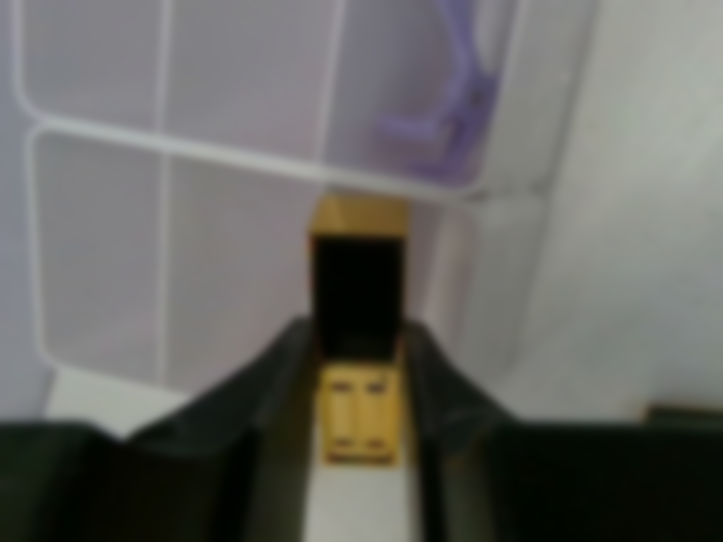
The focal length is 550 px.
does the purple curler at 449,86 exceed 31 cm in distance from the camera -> No
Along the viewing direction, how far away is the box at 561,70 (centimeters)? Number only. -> 19.0
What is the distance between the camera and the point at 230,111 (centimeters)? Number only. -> 20.0
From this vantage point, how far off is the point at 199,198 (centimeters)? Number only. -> 20.3
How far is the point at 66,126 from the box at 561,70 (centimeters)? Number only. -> 17.2
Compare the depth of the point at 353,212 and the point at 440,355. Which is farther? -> point at 353,212
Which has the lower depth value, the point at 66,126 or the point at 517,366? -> point at 66,126
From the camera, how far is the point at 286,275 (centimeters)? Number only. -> 25.8
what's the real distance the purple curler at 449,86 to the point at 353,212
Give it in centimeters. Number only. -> 7.4
